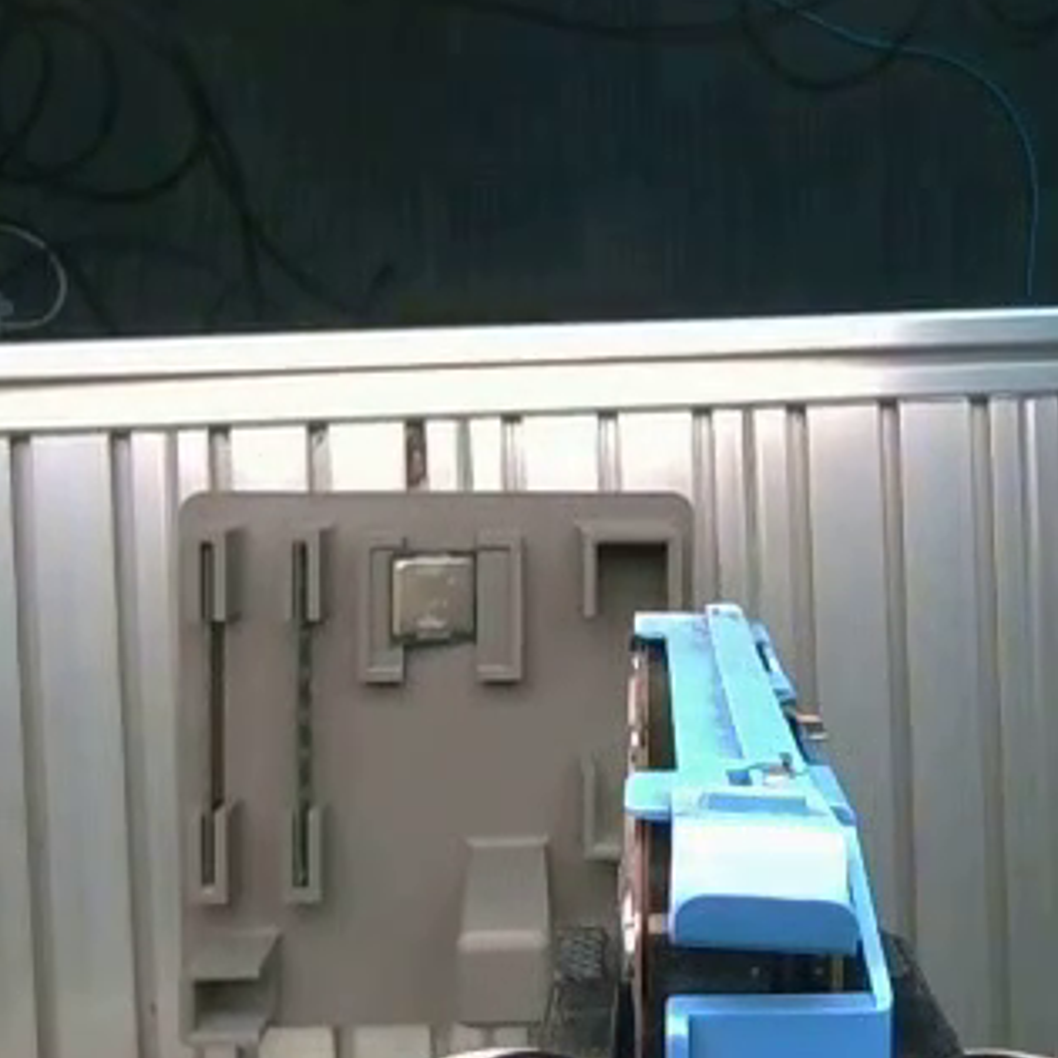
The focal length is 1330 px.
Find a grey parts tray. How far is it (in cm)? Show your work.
Pixel: (404, 659)
Edges: (434, 498), (434, 1022)
Size in the image = 1022 - 498 = 524 px
True size: about 21.5 cm
Distance = focal length * true size / size in the image = 1330 * 21.5 / 524 = 54.6 cm
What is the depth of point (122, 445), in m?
0.54
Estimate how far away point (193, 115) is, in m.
1.37
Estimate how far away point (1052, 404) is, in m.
0.57
